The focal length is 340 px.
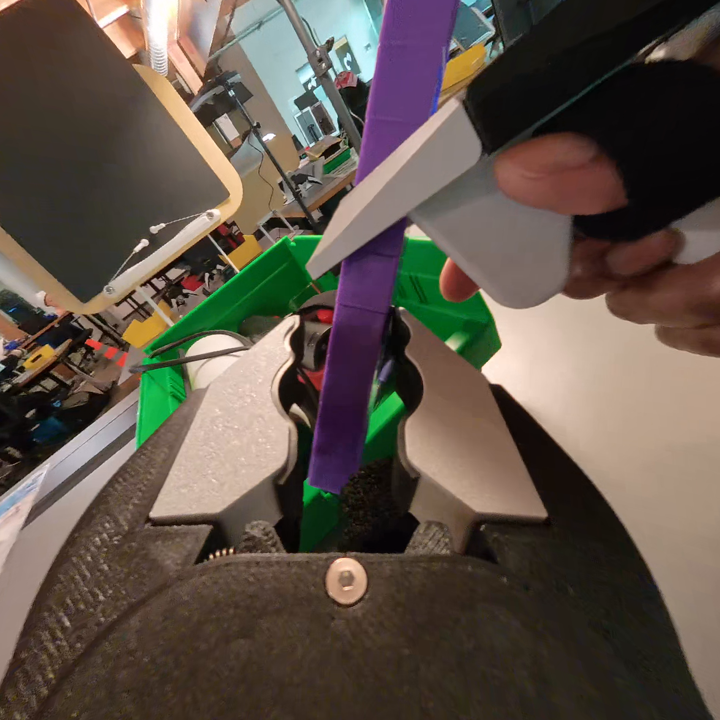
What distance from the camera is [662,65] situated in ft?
0.217

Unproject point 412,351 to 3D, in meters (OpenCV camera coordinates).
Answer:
(0.016, -0.003, 0.107)

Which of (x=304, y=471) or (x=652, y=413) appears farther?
(x=304, y=471)

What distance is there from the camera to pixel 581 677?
43mm

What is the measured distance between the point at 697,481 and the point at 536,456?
131mm

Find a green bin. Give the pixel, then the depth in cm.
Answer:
(247, 292), 40.4 cm

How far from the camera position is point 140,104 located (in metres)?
0.472

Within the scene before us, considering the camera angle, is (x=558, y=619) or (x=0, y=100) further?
(x=0, y=100)

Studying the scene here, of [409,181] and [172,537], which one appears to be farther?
[409,181]

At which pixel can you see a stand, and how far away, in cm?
(72, 134), 46.3 cm

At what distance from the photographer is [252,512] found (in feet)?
0.219

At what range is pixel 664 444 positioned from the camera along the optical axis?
0.165 m

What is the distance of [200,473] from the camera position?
7.0cm

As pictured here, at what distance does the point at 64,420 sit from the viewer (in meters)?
3.421

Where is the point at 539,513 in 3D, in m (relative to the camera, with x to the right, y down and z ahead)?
(0.032, 0.028, 0.065)

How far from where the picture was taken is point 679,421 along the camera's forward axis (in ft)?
0.554

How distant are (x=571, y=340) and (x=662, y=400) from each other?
63mm

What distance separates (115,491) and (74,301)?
0.592 metres

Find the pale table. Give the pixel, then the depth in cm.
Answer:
(598, 406), 19.2 cm

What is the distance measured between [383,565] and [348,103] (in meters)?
4.183
